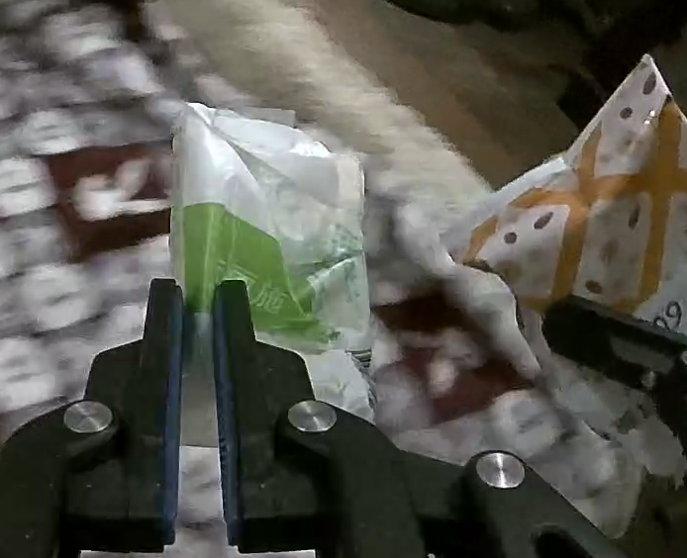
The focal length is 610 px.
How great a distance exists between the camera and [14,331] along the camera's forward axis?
19.6 centimetres

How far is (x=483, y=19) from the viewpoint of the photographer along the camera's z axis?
122.7 cm

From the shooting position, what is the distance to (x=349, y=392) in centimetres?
14.1

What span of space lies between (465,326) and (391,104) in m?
0.108

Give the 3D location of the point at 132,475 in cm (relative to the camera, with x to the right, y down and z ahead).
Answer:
(-2.6, 2.6, 7.3)

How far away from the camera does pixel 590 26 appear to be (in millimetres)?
1281

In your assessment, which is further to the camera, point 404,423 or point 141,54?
point 141,54

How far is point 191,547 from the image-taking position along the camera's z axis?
0.604 feet

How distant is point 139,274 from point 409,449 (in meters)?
0.119

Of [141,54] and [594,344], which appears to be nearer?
[594,344]

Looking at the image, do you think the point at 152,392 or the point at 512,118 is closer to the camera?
the point at 152,392

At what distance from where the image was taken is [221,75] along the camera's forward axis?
0.839ft

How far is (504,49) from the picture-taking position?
1.200 metres

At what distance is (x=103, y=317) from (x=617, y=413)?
0.181 metres

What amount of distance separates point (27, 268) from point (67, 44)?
0.108 metres

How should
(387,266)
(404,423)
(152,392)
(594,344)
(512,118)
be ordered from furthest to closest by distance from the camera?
1. (512,118)
2. (387,266)
3. (404,423)
4. (594,344)
5. (152,392)

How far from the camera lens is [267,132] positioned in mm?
135

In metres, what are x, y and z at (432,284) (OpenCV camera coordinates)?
(0.034, 0.003, 0.235)

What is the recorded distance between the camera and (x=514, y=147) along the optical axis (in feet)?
3.449

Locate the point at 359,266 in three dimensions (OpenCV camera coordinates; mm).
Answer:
(4, -3, 149)

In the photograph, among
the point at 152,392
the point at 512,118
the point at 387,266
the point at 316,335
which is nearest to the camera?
the point at 152,392

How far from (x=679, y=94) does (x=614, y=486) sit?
3.274 ft

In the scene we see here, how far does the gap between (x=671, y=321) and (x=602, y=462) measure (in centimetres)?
8.1
